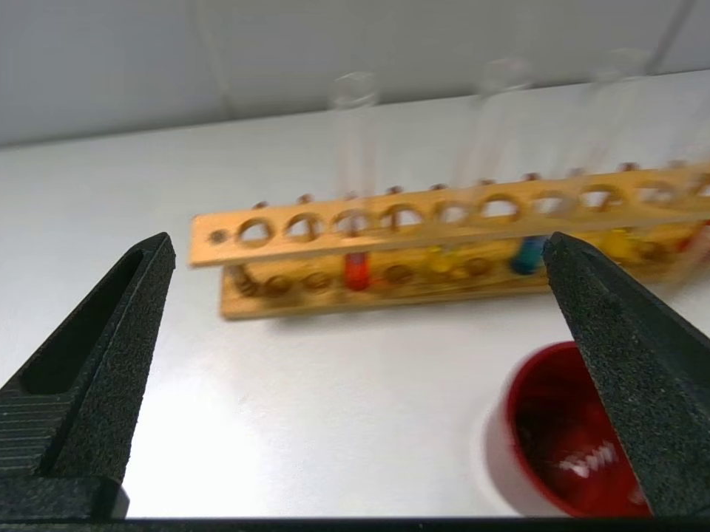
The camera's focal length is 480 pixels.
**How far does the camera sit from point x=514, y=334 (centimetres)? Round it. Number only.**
34

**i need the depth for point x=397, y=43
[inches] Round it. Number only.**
17

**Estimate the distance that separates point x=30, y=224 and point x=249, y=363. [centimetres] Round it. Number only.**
27

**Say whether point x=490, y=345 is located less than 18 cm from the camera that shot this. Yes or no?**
no

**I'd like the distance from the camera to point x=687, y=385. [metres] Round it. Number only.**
0.08

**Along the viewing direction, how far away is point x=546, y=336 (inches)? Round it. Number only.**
13

